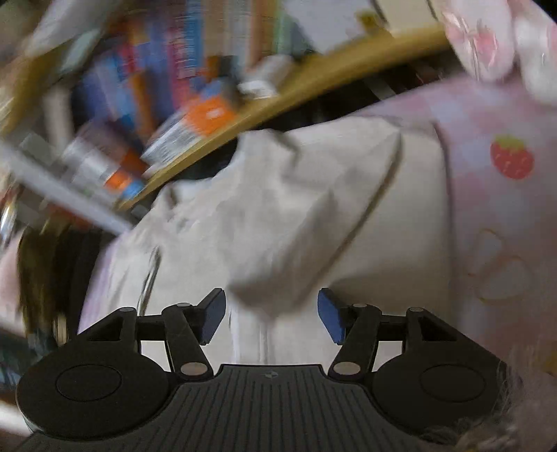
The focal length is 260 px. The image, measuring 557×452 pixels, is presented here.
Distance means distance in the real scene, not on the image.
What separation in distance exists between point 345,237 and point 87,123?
39.5 centimetres

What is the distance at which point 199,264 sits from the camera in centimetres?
26.6

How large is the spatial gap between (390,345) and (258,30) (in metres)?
0.317

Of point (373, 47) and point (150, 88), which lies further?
point (150, 88)

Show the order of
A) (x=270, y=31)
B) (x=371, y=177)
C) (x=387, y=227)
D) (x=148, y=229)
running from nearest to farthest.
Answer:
(x=387, y=227)
(x=371, y=177)
(x=270, y=31)
(x=148, y=229)

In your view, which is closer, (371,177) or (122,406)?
(122,406)

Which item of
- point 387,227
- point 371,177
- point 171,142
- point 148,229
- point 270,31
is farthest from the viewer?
point 148,229

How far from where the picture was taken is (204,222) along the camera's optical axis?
289mm

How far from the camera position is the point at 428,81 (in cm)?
19.1

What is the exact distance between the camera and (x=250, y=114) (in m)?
0.272

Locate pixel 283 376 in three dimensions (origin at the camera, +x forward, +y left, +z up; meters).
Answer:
(0.054, -0.003, -0.034)

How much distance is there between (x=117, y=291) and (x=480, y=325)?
1.494ft

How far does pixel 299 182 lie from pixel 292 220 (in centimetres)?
4.0

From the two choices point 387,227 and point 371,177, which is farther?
point 371,177

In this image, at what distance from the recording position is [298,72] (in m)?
0.251

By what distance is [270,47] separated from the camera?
0.245 meters

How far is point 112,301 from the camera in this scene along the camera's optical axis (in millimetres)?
364

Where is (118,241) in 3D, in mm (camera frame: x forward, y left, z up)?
(487, 321, -20)

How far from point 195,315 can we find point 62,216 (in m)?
0.705

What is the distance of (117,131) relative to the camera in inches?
13.79

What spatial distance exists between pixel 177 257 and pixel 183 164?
125mm

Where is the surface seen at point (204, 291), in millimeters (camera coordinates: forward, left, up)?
(243, 63, -58)

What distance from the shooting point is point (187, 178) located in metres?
0.352
